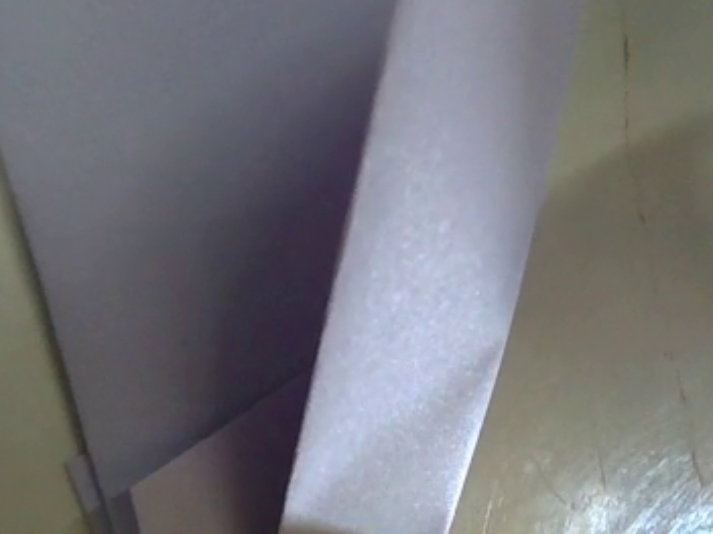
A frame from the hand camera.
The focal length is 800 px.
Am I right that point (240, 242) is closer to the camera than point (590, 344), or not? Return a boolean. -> True
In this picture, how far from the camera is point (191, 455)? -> 6.9 cm.
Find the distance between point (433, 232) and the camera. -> 8.2 cm.
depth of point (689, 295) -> 12.4 cm.
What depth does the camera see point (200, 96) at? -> 6.6 cm.
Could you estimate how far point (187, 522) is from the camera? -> 6.9 cm.
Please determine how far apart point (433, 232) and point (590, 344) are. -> 3.9 cm.
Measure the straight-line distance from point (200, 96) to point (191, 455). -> 3.0 cm.
